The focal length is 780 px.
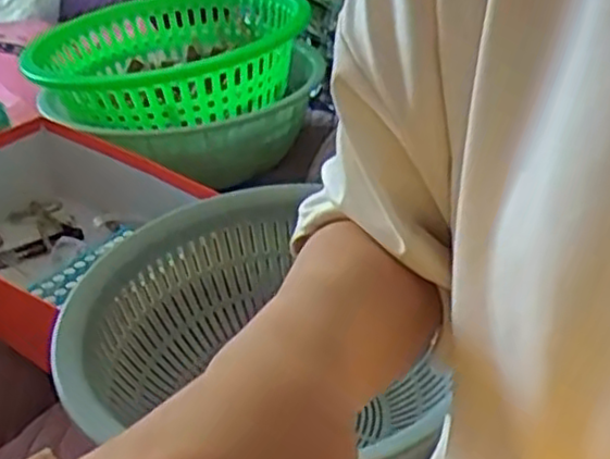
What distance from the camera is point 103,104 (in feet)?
2.570

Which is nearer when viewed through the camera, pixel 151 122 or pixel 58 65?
pixel 151 122

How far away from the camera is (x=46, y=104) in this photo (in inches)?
33.08

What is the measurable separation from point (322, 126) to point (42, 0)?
599 millimetres

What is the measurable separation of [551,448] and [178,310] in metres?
0.398

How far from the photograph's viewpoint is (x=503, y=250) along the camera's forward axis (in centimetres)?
26.5

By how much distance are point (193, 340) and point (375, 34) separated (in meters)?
0.370

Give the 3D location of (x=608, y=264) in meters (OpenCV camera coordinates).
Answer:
(0.088, 0.010, 0.226)

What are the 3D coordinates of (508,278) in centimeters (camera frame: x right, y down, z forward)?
(6.8, 1.7, 26.0)

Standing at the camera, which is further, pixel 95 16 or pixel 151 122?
pixel 95 16

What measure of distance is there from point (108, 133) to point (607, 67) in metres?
0.647

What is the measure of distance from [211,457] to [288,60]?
766 mm

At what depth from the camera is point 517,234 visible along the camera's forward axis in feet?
0.845

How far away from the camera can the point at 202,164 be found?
31.64 inches

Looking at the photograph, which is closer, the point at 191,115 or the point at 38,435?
the point at 38,435

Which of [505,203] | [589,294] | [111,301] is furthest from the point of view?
[111,301]

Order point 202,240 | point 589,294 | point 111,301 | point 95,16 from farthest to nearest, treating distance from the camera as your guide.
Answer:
point 95,16 > point 202,240 > point 111,301 > point 589,294

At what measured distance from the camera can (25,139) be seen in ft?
2.623

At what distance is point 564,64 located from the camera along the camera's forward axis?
23.4cm

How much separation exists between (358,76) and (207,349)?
363 mm

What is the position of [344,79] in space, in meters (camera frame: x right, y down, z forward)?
(0.015, -0.058, 0.307)

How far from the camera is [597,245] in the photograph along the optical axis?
0.227m

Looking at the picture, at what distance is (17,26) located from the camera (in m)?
1.210
